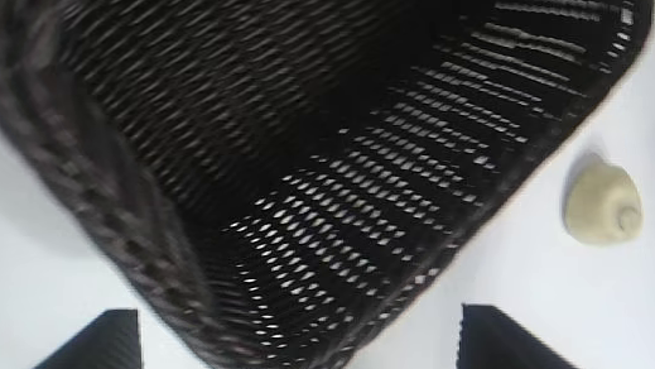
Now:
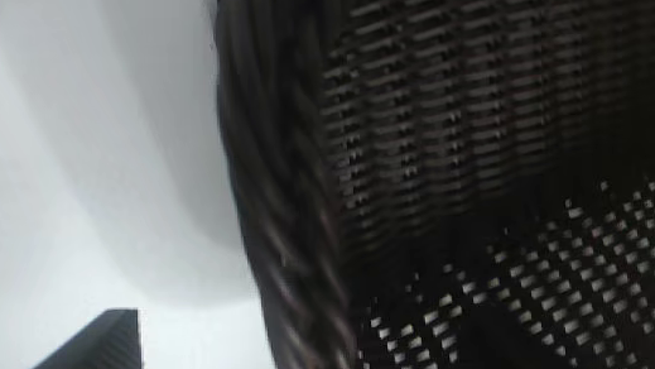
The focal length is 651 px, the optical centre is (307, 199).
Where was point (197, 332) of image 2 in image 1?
[111, 280]
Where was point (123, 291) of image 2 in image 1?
[41, 264]
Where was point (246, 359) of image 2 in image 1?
hidden
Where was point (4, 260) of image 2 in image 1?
out of view
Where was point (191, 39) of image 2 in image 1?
hidden
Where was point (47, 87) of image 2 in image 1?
out of view
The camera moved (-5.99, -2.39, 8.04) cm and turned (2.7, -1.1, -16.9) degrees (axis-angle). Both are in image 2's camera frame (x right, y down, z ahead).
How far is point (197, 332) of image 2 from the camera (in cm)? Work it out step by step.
Same point in image 1: (111, 280)
Lens distortion: small
Corrected for the turn = (111, 280) rotated by (-2.7, 1.1, 16.9) degrees = (104, 252)
Shift in x = 104 − 197 = -93 px
Pixels from centre = 104 − 307 = -203 px
Depth = (focal length × move right − pixels from centre × move ahead) / shift = (651 × (-5.99) − (-203) × 8.04) / (-93) = (-3899.49 − (-1632.12)) / (-93) = -2267.37 / (-93) = 24.4 cm
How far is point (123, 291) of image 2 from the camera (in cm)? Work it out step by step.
Same point in image 1: (41, 264)
Lens distortion: small
Corrected for the turn = (41, 264) rotated by (-2.7, 1.1, 16.9) degrees = (43, 216)
Shift in x = 43 − 123 = -80 px
Pixels from centre = 43 − 307 = -264 px
Depth = (focal length × move right − pixels from centre × move ahead) / shift = (651 × (-5.99) − (-264) × 8.04) / (-80) = (-3899.49 − (-2122.56)) / (-80) = -1776.93 / (-80) = 22.2 cm
